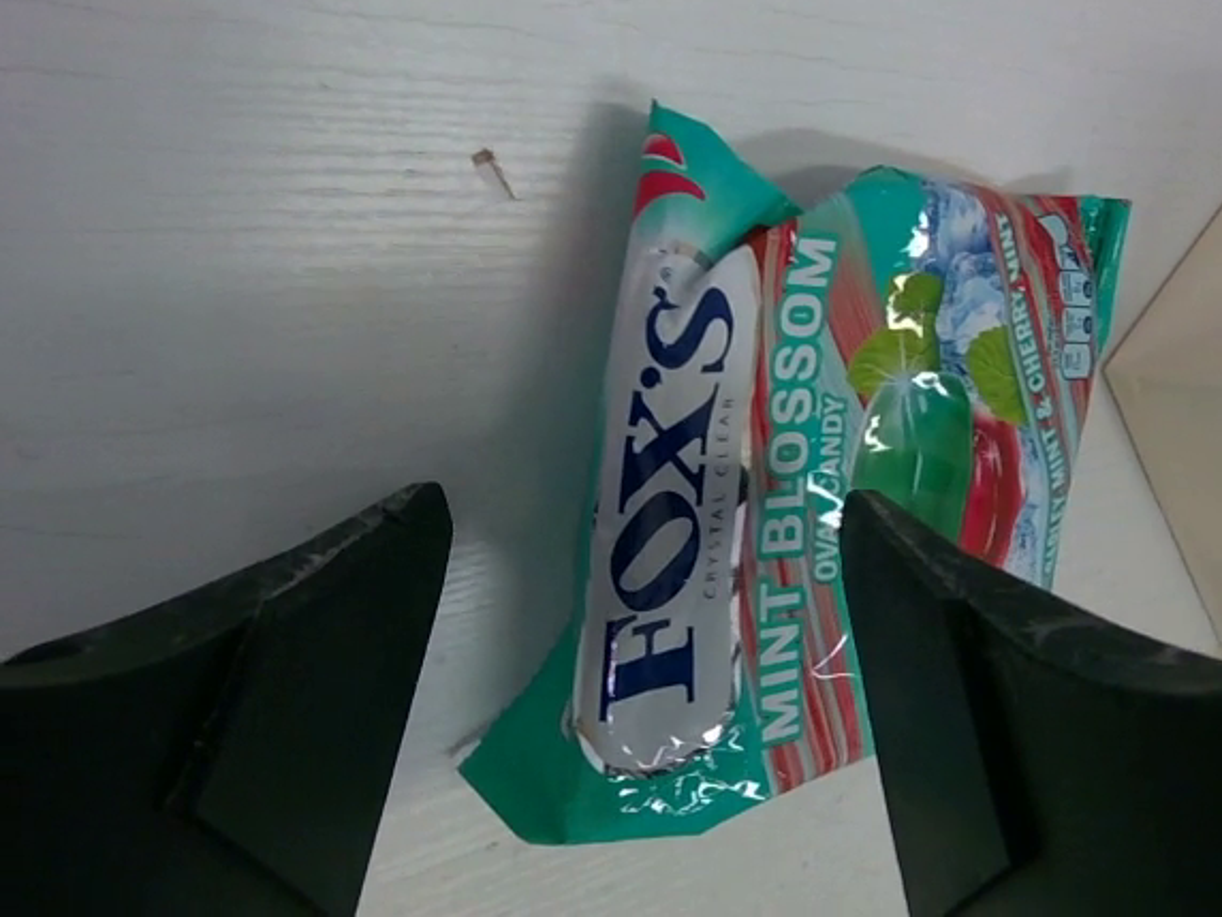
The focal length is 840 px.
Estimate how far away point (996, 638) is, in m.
0.08
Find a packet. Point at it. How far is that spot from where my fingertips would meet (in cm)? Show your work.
Where the fingertips would meet: pixel (637, 506), depth ~ 14.9 cm
Packet: pixel (900, 338), depth ~ 16.5 cm
Forward = object depth - fingertip depth = 16.5 - 14.9 = 1.6 cm
Right of the fingertips ~ 5.1 cm
Down from the fingertips ~ -3.1 cm
Distance = sqrt(forward**2 + right**2 + down**2) = sqrt(1.6**2 + 5.1**2 + (-3.1)**2) = 6.2 cm
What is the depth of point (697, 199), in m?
0.14
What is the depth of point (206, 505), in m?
0.13
